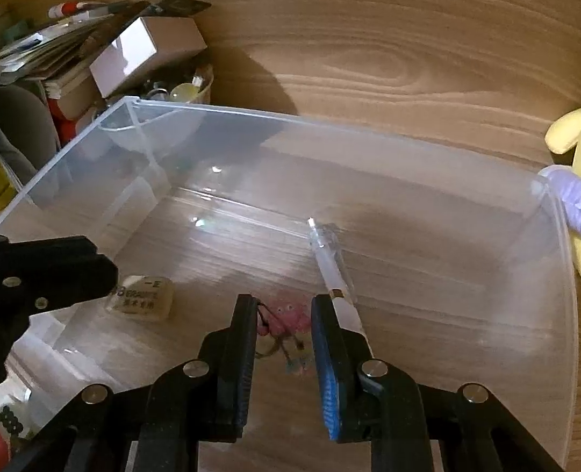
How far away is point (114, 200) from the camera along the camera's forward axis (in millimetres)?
202

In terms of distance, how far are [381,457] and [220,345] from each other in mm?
57

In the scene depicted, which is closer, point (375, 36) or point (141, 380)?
point (141, 380)

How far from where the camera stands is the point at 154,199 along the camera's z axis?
0.753 feet

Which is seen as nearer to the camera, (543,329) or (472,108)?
(543,329)

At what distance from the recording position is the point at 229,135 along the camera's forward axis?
0.578 feet

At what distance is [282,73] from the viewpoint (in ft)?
0.845

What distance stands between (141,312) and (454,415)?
15.4cm

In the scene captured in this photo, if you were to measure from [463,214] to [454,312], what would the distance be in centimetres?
5.3

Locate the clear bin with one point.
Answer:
(394,169)

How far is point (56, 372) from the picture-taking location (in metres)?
0.153

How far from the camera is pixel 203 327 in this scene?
6.74 inches

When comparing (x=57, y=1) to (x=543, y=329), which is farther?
(x=57, y=1)

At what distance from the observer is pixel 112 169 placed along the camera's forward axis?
194 mm

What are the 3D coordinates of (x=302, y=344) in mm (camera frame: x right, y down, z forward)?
(6, 54, 160)

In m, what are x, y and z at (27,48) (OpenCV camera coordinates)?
(-0.209, -0.148, 0.169)

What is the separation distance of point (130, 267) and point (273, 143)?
0.122m

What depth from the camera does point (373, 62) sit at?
0.225m
